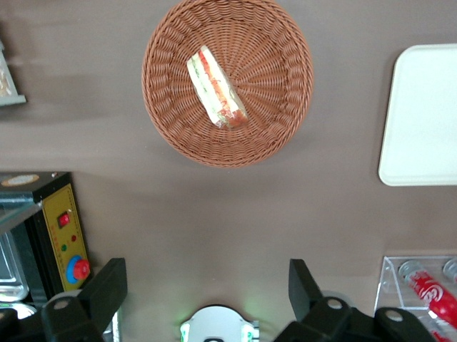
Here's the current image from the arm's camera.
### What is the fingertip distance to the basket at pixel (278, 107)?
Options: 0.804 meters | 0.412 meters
0.412 meters

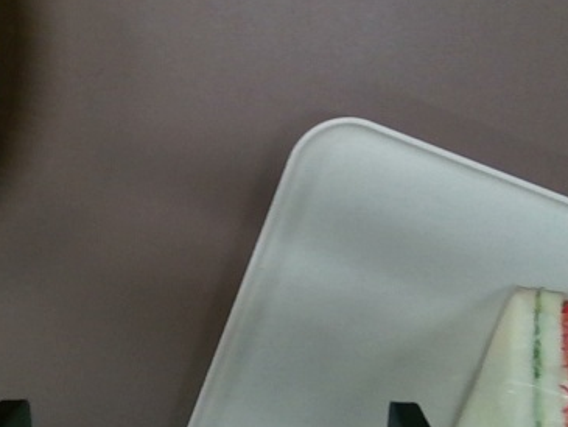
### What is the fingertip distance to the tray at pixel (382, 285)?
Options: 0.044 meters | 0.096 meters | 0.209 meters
0.209 meters

